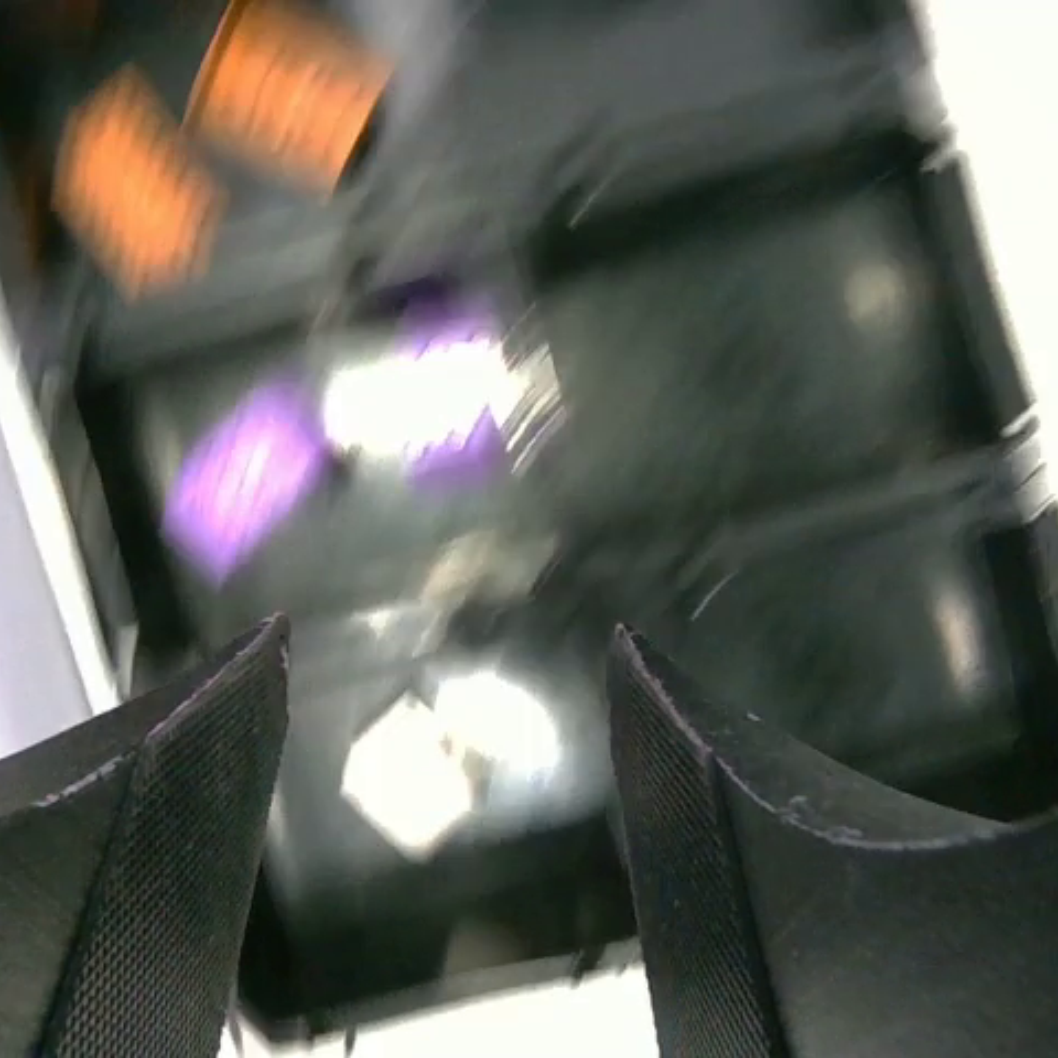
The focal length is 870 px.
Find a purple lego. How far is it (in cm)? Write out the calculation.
Pixel: (258, 461)
Endpoints: (177, 545), (308, 414)
Span in the image = sqrt((308 - 177)^2 + (545 - 414)^2) = 185 px
True span: about 6.6 cm
Distance from the camera = focal length * true span / span in the image = 870 * 6.6 / 185 = 31.0 cm
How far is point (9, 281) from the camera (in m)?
0.300
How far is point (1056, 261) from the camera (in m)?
0.320
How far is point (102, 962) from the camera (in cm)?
7.5
